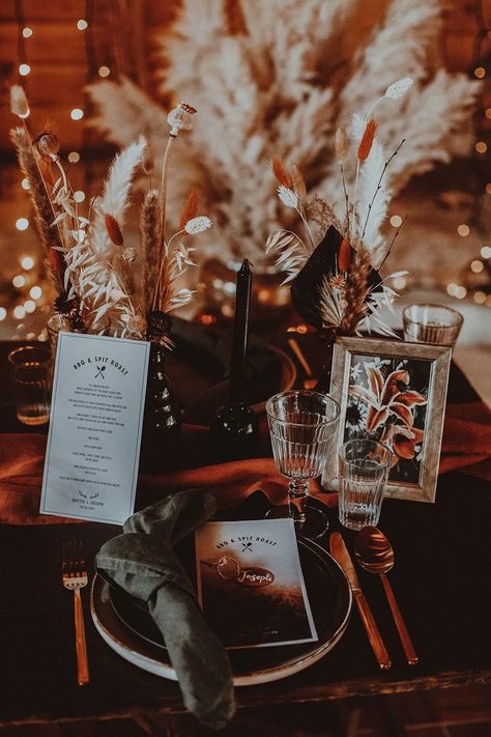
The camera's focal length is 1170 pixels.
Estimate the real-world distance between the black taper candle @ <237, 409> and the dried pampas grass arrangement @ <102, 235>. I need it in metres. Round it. 0.3 m
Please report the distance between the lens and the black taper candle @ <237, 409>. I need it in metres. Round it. 1.4 m
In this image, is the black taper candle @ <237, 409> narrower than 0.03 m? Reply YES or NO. YES
